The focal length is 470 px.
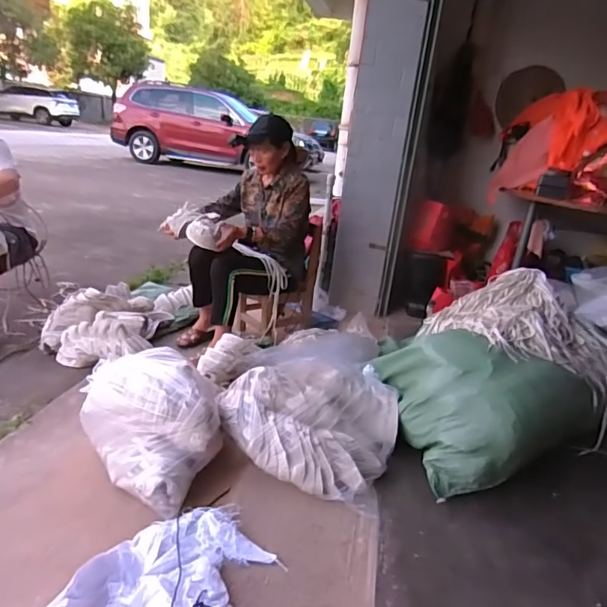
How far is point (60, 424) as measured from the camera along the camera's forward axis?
1639mm

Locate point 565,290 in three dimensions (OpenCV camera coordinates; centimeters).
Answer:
(127.0, -6.1, 225.0)

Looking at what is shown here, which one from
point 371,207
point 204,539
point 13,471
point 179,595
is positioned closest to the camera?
point 179,595

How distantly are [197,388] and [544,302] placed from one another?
131.0cm

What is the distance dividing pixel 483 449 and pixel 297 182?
141.3 centimetres

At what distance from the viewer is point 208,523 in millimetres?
1170

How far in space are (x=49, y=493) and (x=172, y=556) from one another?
0.49 meters

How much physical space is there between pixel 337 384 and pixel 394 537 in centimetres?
50.8

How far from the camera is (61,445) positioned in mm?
1536

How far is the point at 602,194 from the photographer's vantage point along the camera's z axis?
2422 millimetres

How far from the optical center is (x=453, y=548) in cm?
124.0

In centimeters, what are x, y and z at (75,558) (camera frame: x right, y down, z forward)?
(-54.5, 61.3, 112.4)

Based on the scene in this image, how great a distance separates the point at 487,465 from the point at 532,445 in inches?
5.94

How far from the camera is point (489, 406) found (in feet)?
4.35

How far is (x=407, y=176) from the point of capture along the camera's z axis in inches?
103.15

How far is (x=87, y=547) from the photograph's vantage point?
1157 mm

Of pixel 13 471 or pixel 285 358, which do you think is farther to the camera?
pixel 285 358

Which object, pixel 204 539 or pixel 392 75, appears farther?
pixel 392 75

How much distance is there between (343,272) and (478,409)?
5.419ft

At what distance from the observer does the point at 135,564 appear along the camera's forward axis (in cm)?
107.4

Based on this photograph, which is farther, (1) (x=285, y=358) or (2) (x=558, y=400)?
(1) (x=285, y=358)

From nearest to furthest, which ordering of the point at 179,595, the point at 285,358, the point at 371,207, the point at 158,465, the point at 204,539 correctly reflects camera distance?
the point at 179,595, the point at 204,539, the point at 158,465, the point at 285,358, the point at 371,207

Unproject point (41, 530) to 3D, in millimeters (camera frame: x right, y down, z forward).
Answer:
(-676, 587, 1214)
